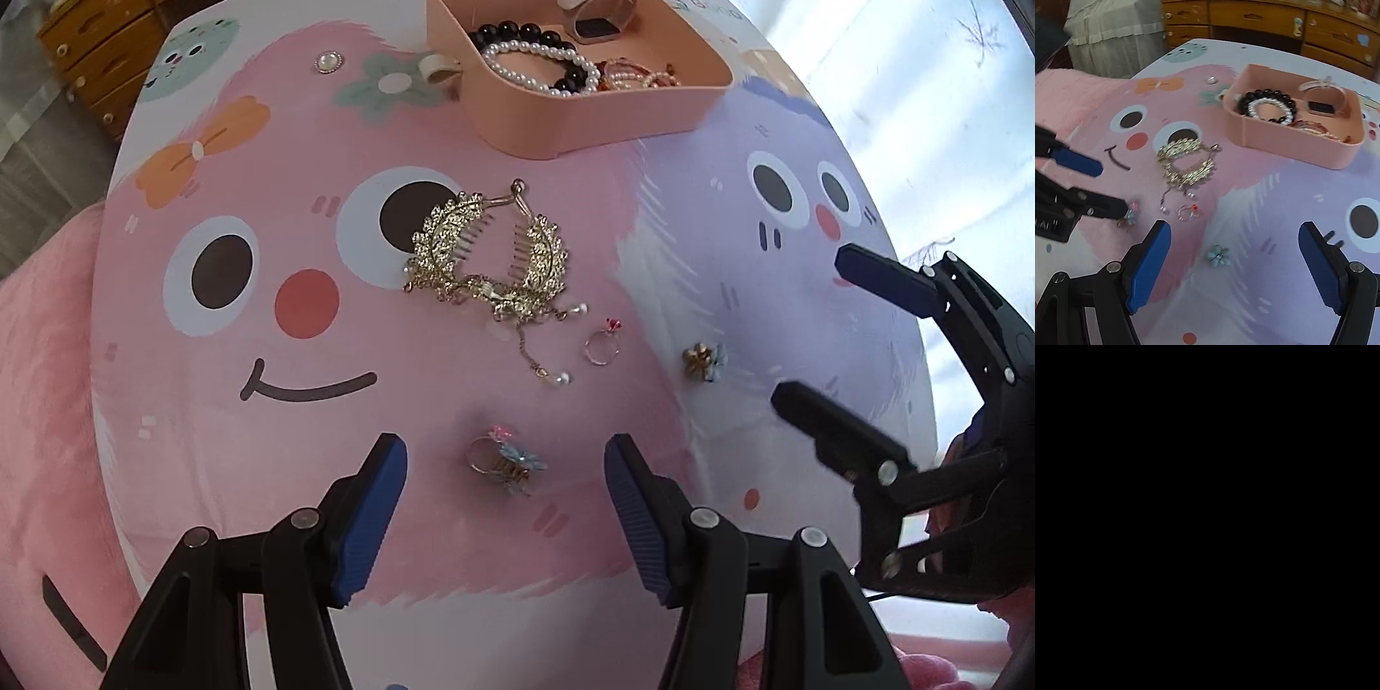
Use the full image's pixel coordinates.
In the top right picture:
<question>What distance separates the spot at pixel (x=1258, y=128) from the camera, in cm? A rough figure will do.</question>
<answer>The depth is 22 cm.</answer>
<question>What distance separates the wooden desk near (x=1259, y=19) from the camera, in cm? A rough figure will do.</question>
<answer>The depth is 75 cm.</answer>
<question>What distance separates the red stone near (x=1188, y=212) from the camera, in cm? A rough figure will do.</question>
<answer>The depth is 22 cm.</answer>
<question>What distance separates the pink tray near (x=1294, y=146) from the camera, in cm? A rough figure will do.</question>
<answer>The depth is 22 cm.</answer>
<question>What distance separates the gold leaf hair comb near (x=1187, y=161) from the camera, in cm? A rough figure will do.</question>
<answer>The depth is 26 cm.</answer>
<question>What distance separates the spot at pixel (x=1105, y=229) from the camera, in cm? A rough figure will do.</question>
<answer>The depth is 22 cm.</answer>
